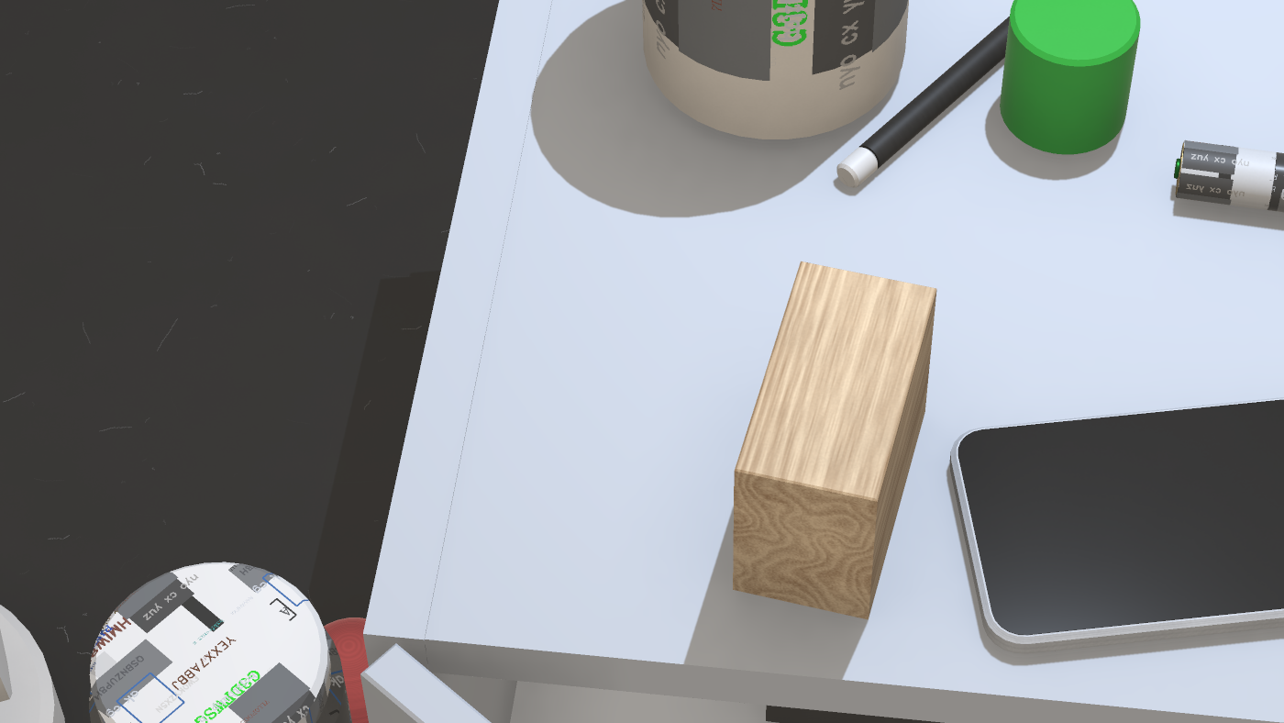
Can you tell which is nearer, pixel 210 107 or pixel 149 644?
pixel 149 644

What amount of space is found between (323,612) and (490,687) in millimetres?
132

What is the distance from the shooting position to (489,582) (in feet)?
2.800

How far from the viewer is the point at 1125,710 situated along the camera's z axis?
0.825 m

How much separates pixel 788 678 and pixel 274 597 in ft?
0.605

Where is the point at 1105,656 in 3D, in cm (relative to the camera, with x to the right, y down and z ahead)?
(13.0, 8.3, 83.4)

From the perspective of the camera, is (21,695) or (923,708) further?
(21,695)

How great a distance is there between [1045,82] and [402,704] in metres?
0.282

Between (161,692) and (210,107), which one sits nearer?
(161,692)

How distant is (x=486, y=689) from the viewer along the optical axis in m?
0.983

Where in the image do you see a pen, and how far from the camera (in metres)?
(924,108), 0.951 metres

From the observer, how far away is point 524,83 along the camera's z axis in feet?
3.189

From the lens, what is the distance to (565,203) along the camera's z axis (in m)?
0.941

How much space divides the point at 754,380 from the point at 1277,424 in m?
0.155

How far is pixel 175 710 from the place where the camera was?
2.974ft

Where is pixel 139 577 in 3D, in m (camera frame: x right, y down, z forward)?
(-0.189, 0.081, 1.115)

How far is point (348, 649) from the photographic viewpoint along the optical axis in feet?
3.421

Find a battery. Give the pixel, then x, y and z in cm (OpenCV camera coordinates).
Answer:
(1230, 175), at (18.3, -5.8, 92.2)

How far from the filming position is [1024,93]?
0.935m
